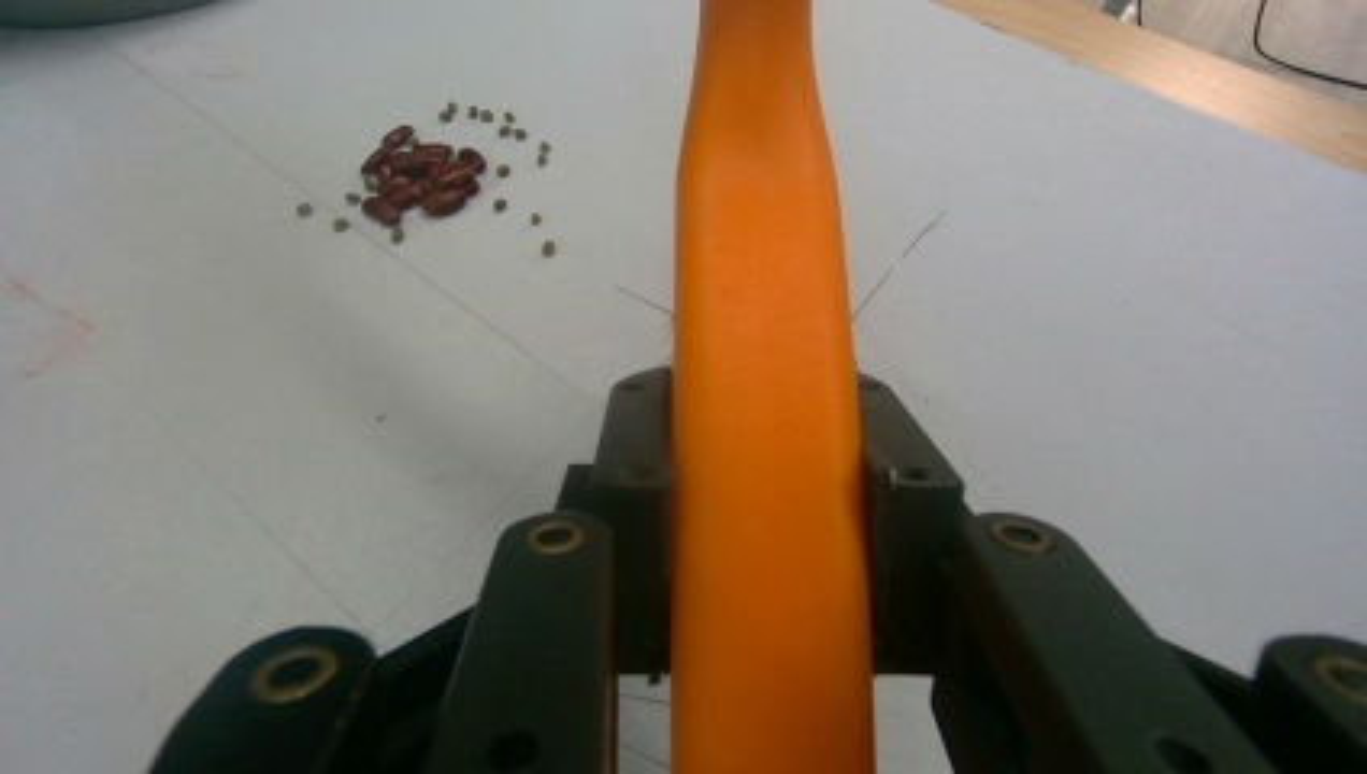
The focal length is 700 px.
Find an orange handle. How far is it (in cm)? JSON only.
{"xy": [772, 646], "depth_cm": 7.6}
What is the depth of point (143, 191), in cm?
26.7
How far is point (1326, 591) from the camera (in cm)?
20.8
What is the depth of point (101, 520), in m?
0.198
